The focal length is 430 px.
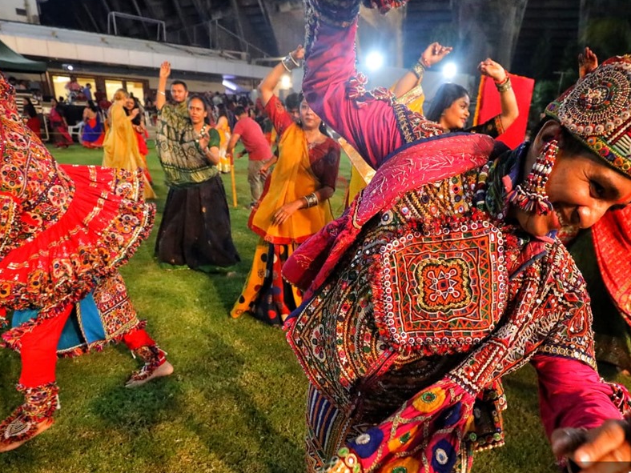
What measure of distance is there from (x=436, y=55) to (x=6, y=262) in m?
2.72

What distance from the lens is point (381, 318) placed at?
1.14 metres

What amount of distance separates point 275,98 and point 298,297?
2.14 m

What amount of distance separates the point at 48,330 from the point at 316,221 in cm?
217

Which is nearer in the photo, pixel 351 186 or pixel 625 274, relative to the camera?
pixel 625 274

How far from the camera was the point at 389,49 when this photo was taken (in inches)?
1003

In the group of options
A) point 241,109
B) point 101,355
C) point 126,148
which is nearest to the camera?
point 101,355

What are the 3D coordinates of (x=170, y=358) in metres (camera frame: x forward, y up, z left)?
(3.74, -1.02, 1.19)

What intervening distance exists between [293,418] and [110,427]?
3.88ft

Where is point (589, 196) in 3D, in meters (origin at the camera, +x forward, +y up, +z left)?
(0.99, 0.10, -0.67)

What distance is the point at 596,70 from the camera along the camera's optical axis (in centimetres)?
101

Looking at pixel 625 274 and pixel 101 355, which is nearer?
pixel 625 274

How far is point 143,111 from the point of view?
20641 mm

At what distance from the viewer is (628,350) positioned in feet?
10.3

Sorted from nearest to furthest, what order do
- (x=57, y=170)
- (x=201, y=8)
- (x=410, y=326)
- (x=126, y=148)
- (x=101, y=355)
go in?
1. (x=410, y=326)
2. (x=57, y=170)
3. (x=101, y=355)
4. (x=126, y=148)
5. (x=201, y=8)

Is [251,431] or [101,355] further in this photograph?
[101,355]

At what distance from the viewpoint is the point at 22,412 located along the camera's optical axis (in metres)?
2.85

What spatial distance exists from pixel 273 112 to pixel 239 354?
252 centimetres

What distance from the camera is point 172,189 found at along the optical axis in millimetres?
5753

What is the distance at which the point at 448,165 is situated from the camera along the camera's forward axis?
117 cm

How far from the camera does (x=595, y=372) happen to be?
3.49 ft

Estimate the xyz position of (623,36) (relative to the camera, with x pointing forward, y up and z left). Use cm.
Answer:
(1384, 692, -1065)

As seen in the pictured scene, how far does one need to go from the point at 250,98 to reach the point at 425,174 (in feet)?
95.3
